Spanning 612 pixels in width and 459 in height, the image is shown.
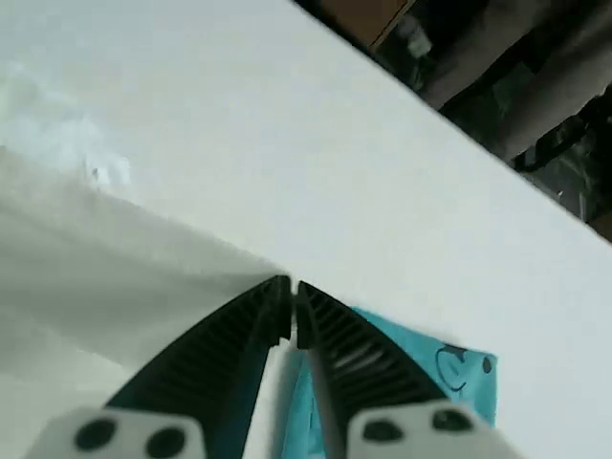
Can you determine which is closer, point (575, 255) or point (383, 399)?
point (383, 399)

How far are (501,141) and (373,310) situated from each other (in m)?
1.150

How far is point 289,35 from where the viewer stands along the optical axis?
363 millimetres

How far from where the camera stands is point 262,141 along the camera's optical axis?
12.27 inches

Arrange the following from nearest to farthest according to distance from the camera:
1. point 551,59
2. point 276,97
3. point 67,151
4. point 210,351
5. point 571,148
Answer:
point 210,351, point 67,151, point 276,97, point 551,59, point 571,148

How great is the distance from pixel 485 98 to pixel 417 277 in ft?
4.939

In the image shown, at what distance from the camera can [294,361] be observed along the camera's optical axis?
10.37 inches

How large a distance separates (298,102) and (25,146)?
7.36 inches

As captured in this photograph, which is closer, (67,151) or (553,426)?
(67,151)

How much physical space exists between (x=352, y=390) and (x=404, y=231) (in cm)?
27.9

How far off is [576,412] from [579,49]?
1002 mm

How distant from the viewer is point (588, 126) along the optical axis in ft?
5.108

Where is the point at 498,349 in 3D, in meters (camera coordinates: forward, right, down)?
(0.342, 0.144, 0.094)

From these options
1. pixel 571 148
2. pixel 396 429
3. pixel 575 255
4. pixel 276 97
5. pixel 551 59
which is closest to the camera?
pixel 396 429

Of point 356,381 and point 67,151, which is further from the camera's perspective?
point 67,151

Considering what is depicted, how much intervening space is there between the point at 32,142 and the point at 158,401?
0.755 feet

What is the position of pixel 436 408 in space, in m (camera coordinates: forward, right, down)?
(0.065, 0.018, 0.027)

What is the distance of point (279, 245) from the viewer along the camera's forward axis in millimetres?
288

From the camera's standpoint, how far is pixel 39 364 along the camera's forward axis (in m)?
0.207

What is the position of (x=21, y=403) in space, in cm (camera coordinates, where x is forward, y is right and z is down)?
(19.8, -13.6, 8.0)

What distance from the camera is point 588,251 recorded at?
444 mm

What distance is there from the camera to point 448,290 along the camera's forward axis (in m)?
0.341

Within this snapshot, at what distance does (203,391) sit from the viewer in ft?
0.234
